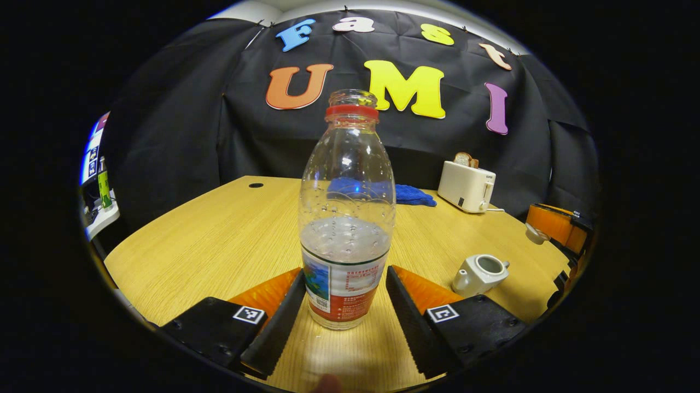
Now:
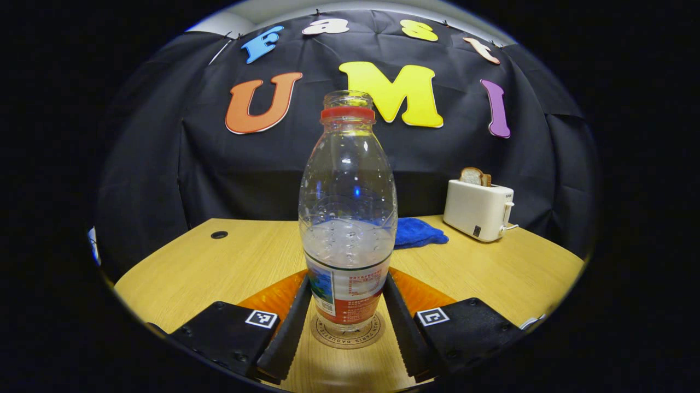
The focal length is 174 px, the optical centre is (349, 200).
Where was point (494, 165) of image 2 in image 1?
[489, 157]
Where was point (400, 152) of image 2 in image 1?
[407, 134]
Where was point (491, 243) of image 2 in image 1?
[473, 215]
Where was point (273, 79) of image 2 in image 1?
[308, 68]
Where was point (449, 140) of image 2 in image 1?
[448, 129]
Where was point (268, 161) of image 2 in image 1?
[301, 132]
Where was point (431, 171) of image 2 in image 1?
[431, 152]
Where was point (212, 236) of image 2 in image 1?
[249, 185]
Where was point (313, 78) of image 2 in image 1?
[342, 70]
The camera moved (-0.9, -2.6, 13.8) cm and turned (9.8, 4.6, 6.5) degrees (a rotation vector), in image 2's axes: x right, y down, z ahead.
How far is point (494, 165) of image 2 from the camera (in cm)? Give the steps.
Same point in image 1: (489, 157)
Lens distortion: too large to triangulate
Estimated depth ~ 53.7 cm
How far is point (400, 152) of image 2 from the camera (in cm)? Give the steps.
Same point in image 1: (407, 134)
Lens distortion: too large to triangulate
Estimated depth ~ 47.1 cm
